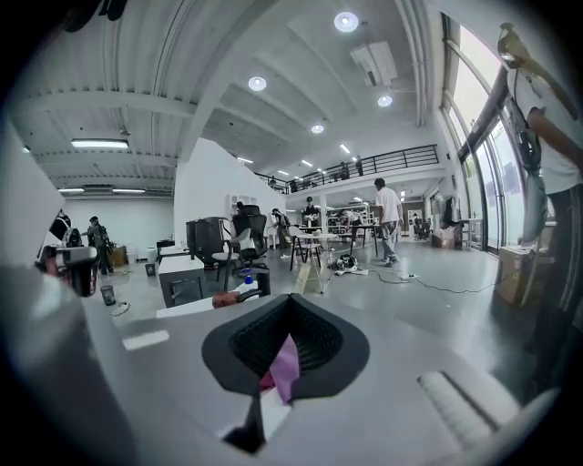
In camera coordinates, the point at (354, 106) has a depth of 411.9 cm.
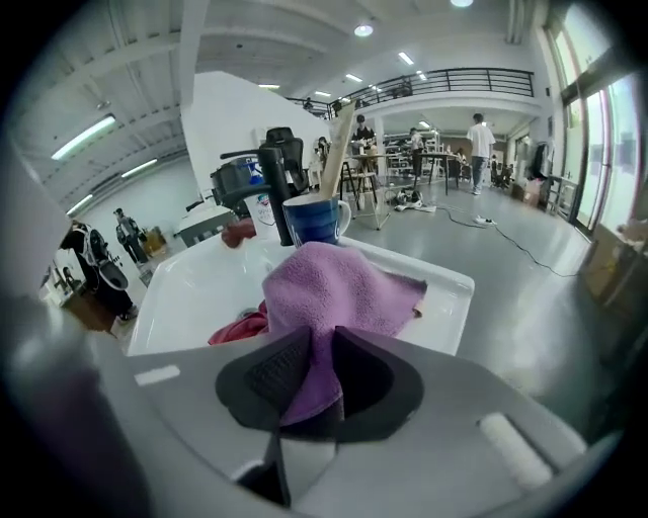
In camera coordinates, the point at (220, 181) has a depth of 232.4 cm.
